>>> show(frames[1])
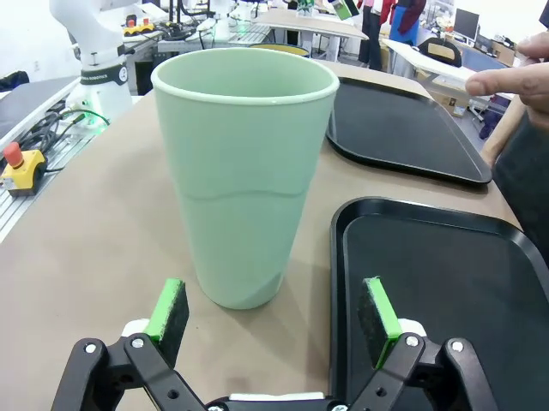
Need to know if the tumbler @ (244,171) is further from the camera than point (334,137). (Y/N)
N
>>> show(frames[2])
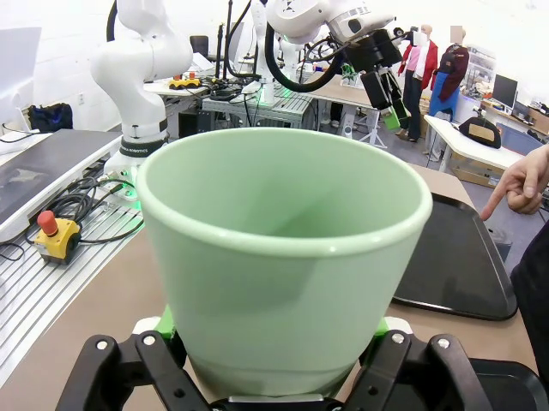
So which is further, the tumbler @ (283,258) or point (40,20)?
point (40,20)
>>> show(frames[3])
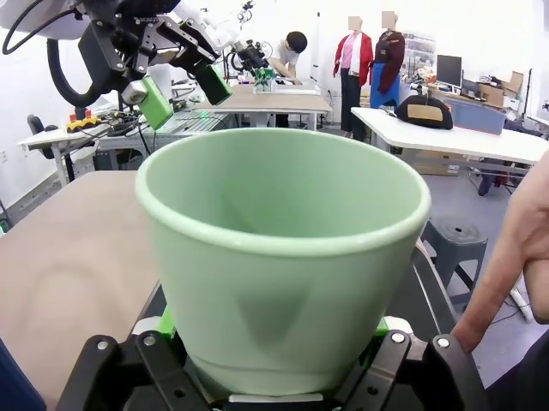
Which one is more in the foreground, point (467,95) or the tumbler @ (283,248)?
the tumbler @ (283,248)
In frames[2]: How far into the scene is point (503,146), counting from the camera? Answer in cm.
125.8 centimetres
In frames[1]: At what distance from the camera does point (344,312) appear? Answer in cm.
21.8 centimetres
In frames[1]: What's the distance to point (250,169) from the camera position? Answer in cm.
12.6 centimetres
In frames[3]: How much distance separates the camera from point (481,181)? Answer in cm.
264.5 centimetres
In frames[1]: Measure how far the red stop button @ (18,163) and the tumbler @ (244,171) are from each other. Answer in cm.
58.1 centimetres
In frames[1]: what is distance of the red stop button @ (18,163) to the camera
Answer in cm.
44.3 centimetres
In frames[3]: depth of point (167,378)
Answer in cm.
7.7 centimetres
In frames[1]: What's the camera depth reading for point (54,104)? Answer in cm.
71.3 centimetres
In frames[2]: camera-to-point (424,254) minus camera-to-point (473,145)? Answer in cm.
-66.6 centimetres
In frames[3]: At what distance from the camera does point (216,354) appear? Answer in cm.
7.9 centimetres
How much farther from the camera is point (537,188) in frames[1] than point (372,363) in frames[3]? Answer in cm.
23.5 centimetres
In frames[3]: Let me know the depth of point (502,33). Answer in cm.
288.7 centimetres
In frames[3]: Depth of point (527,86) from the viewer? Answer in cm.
275.0 centimetres
